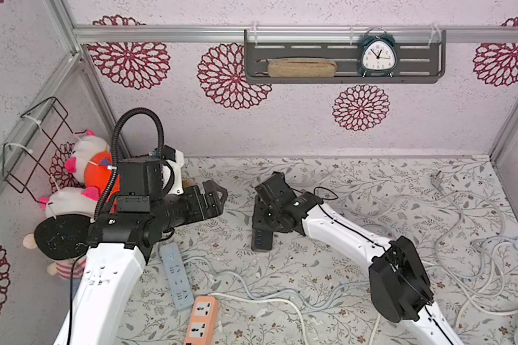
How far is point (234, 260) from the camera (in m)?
1.014
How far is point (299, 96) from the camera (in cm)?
111.7
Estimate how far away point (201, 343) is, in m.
0.838
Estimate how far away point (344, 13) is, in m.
0.928
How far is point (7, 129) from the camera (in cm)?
75.9
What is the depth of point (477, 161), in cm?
124.6
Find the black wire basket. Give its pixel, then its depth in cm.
(44, 134), 81.2 cm
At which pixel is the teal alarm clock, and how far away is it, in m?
(377, 54), 0.915 m
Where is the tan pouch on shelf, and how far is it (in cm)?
(280, 67), 90.1 cm
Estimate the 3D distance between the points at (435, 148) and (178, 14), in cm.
86.0
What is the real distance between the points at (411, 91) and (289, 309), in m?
0.697
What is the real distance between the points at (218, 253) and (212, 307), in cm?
16.9
